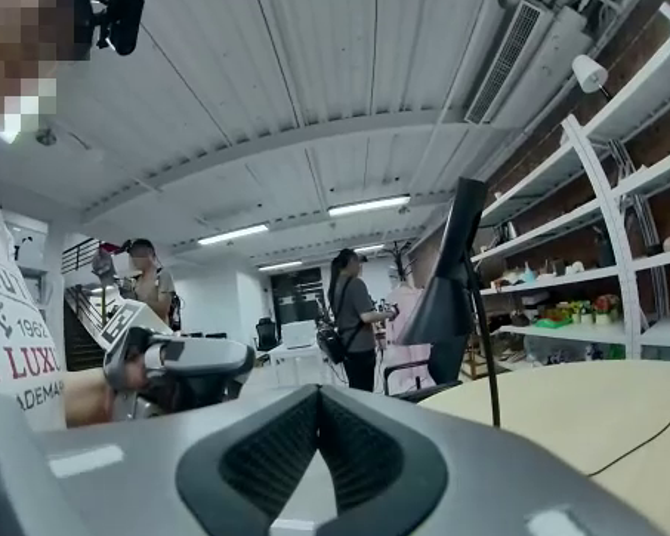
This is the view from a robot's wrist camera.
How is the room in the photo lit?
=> It is lit by long, bright light fixtures on the ceiling.
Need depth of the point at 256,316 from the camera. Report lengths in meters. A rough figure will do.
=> 5.0 m
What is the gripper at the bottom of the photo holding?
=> The gripper doesn't appear to be holding anything.
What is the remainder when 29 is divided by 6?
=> The remainder is 5.
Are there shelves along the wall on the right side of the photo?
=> Yes, there are.
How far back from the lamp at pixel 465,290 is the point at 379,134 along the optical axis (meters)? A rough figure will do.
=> 1.7 m
